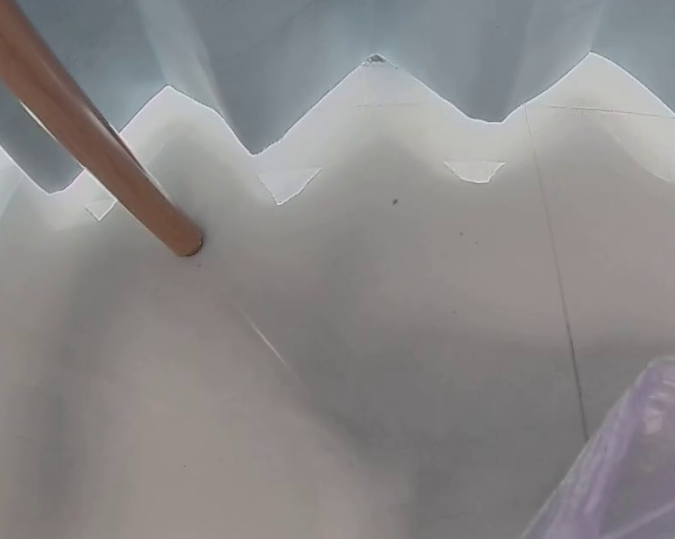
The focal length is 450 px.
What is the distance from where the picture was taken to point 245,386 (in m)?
0.32

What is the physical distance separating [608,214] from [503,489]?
0.795ft

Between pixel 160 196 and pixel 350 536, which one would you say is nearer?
pixel 350 536

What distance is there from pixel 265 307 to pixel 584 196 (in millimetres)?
274

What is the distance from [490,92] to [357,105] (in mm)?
141

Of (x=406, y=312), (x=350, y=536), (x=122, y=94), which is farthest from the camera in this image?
(x=122, y=94)

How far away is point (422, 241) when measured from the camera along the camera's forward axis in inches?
13.69

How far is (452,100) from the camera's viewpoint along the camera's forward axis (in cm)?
35.1

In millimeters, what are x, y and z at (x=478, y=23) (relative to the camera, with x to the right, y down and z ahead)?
(83, -169, 282)

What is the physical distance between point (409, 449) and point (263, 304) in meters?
0.15

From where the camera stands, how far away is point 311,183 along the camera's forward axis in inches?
15.42

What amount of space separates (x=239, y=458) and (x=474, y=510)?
0.16 m

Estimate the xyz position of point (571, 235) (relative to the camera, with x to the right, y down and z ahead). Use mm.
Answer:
(182, -33, 329)

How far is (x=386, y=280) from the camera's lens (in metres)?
0.34

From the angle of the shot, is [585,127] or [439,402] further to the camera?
[585,127]

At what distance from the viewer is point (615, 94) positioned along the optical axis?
39.3 cm

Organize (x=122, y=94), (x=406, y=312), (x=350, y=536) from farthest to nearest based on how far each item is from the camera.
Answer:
(x=122, y=94)
(x=406, y=312)
(x=350, y=536)

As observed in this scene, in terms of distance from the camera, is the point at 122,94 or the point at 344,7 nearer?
the point at 344,7

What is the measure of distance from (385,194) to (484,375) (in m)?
0.17

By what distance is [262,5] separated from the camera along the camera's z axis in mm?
293

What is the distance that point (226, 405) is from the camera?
318 mm

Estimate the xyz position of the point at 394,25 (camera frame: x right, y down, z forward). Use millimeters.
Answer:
(35, -196, 350)

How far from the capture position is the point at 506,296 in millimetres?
315
